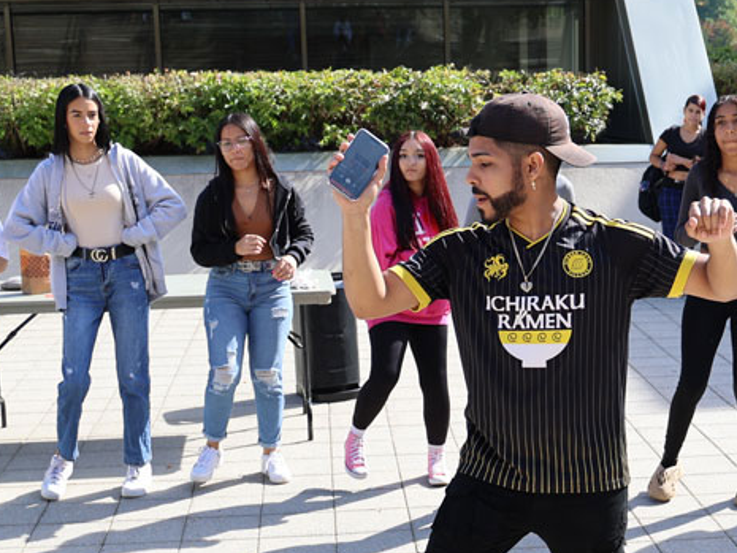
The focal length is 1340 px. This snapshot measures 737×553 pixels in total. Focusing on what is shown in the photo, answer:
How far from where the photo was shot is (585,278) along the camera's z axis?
3.53m

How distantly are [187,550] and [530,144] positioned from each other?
3307 millimetres

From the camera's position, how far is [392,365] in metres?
6.85

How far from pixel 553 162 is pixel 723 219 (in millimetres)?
477

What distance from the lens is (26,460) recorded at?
25.4ft

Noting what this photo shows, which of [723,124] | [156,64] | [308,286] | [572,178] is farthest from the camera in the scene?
[156,64]

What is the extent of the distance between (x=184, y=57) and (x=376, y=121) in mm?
3815

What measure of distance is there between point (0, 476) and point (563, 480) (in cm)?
463

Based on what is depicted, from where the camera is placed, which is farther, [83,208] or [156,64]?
[156,64]

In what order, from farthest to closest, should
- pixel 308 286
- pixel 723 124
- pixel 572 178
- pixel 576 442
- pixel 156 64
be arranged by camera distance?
pixel 156 64 → pixel 572 178 → pixel 308 286 → pixel 723 124 → pixel 576 442

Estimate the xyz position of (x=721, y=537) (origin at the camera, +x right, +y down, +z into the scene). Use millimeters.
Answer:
(1617, 1194, 5959)

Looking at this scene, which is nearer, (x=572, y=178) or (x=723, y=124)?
(x=723, y=124)

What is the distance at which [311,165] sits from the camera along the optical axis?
42.6ft

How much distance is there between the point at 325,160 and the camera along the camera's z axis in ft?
42.7

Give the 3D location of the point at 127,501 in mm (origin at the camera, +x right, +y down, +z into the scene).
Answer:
(-1224, 1152, 6892)

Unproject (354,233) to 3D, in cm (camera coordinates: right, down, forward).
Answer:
(-3, -11, 343)

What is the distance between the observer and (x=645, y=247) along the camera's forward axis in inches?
142

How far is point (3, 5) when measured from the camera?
1581 cm

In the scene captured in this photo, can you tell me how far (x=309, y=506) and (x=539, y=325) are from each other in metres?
3.39

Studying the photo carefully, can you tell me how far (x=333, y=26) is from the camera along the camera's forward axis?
16048 millimetres

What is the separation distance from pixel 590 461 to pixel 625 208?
9.71m

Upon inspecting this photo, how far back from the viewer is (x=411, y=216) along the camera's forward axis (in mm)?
6666

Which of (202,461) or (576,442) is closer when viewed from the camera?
(576,442)
